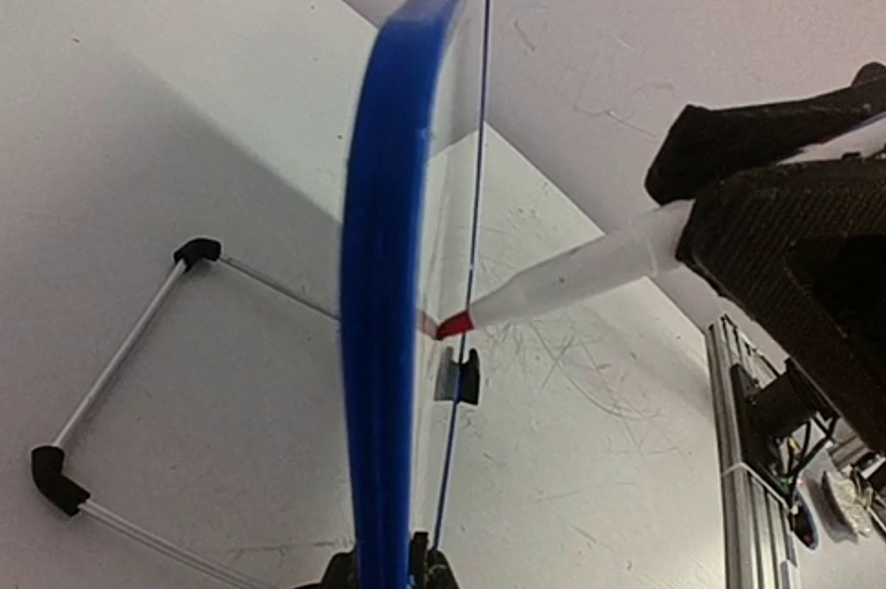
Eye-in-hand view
<question>Compute the distance along the gripper's forward axis from the finger tips to the marker at x=610, y=262. Use inches. Just the number.</question>
<answer>0.9</answer>
<question>How should I move, left or right, to get my gripper in line with the marker at x=610, y=262?</question>
<answer>right</answer>
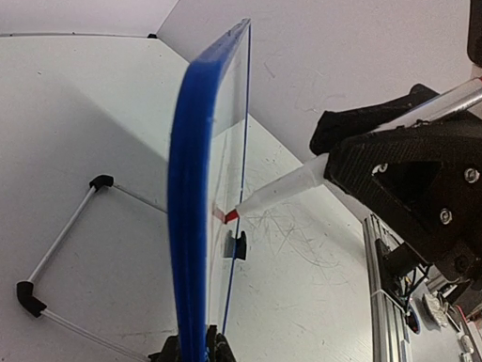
<question>Compute the distance along the gripper's forward axis from the finger tips to the marker at x=466, y=95. Use inches. Just the number.</question>
<answer>1.8</answer>
<question>How should I move, left or right, to get my gripper in line with the marker at x=466, y=95?</question>
<answer>right</answer>
